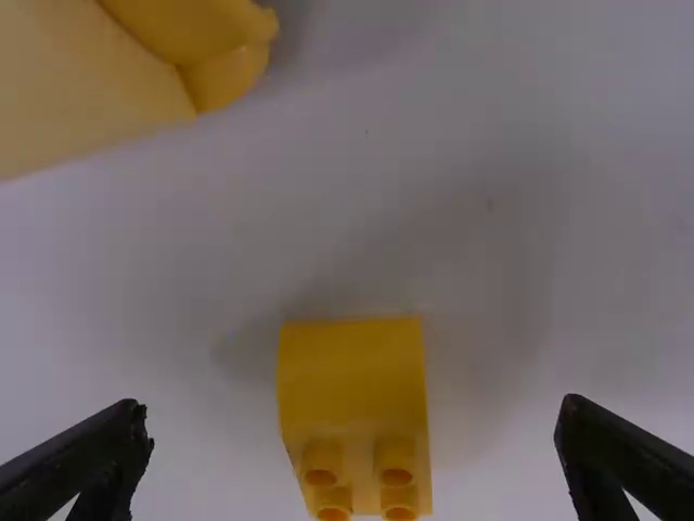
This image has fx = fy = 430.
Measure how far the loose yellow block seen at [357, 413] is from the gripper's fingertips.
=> approx. 12 millimeters
